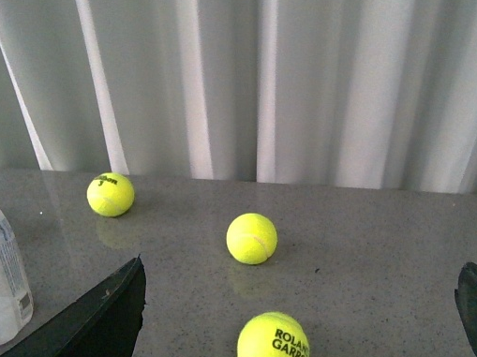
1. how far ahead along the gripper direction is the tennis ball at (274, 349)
Approx. 0.134 metres
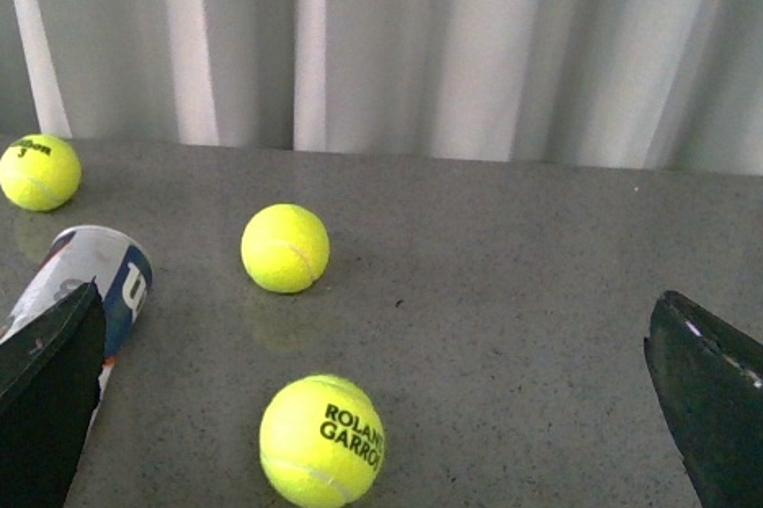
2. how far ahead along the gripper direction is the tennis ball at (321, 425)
Approx. 0.141 metres
